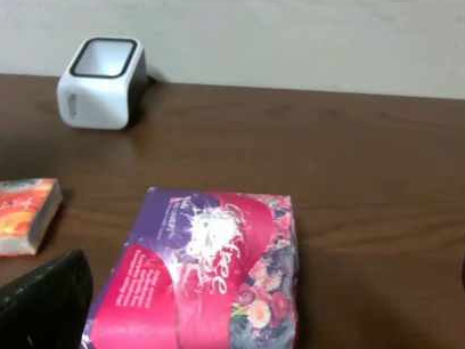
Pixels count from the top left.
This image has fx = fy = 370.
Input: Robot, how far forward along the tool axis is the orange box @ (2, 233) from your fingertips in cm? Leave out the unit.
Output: 15.1
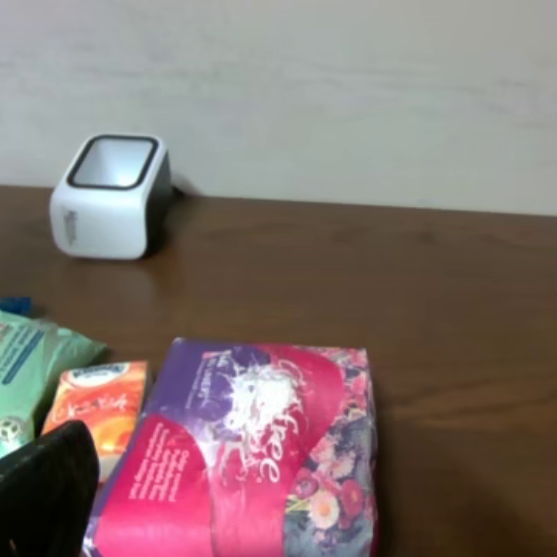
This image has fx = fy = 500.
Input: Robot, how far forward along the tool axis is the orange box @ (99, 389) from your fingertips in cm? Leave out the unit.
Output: 16.3
